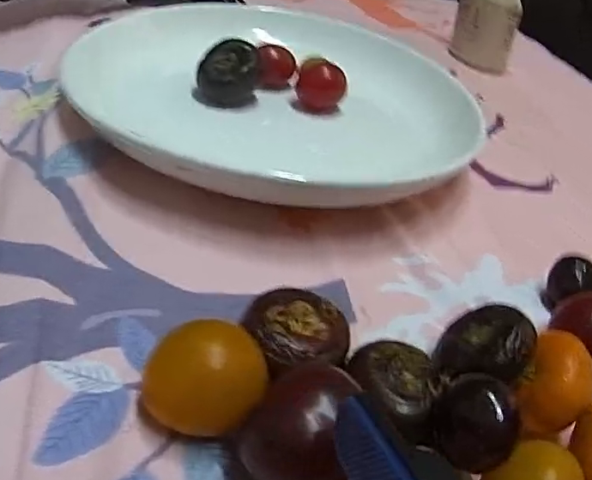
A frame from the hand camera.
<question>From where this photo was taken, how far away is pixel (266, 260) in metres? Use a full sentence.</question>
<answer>Pixel (266, 260) lies at roughly 0.225 meters from the camera.</answer>
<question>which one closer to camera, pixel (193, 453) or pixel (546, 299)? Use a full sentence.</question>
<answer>Between pixel (546, 299) and pixel (193, 453), the nearer to the camera turns out to be pixel (193, 453).</answer>
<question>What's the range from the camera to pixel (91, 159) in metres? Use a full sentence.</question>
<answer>The depth at pixel (91, 159) is 0.252 meters.</answer>
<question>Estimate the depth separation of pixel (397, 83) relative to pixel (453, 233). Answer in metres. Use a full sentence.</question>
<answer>The distance from the camera to pixel (397, 83) exceeds that to pixel (453, 233) by 0.103 meters.</answer>
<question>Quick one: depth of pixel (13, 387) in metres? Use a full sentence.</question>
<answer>In this image, the depth of pixel (13, 387) is roughly 0.151 meters.</answer>
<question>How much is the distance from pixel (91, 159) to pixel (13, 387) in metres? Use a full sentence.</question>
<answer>The vector from pixel (91, 159) to pixel (13, 387) has a length of 0.137 meters.</answer>
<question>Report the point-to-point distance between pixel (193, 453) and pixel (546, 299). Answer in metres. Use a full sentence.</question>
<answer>The real-world distance between pixel (193, 453) and pixel (546, 299) is approximately 0.189 meters.</answer>
